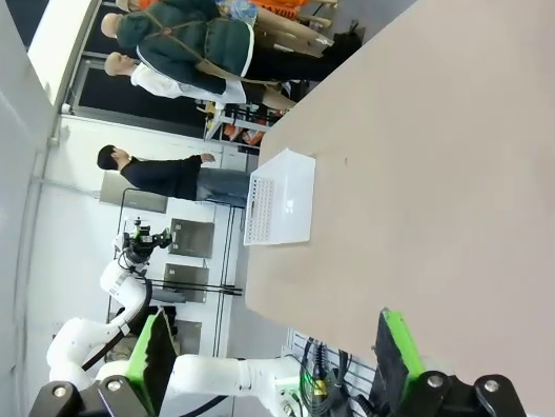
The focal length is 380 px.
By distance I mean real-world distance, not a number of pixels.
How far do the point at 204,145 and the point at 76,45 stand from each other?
198.5cm

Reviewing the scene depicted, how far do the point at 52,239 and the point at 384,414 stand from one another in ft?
13.297

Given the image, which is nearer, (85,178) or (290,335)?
(290,335)

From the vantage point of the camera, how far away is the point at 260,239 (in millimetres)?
1066

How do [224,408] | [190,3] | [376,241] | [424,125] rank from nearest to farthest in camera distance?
1. [424,125]
2. [376,241]
3. [190,3]
4. [224,408]

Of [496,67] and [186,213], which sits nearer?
[496,67]

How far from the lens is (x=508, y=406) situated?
0.075 m

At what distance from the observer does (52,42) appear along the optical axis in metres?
3.494

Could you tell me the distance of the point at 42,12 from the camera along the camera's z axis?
3.348 meters

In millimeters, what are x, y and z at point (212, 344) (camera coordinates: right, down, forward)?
(-734, 1560, 4145)

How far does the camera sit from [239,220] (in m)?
4.410

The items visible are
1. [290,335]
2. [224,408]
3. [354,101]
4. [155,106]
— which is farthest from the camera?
[155,106]

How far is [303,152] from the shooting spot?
0.952 meters

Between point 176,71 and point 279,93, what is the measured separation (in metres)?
0.943

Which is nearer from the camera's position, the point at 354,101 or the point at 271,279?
the point at 354,101

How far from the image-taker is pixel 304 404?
94.1 cm

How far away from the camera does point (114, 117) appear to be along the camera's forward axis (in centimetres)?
414.1

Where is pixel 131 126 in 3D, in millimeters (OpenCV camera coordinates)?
(-1696, -950, 4168)

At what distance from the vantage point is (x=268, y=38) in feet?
7.898

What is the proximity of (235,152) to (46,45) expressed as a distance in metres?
2.615

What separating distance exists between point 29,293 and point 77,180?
138.6cm

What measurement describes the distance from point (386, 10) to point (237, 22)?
0.957 meters

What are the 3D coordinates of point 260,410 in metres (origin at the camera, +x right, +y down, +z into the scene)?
(-0.149, 1.823, 3.132)
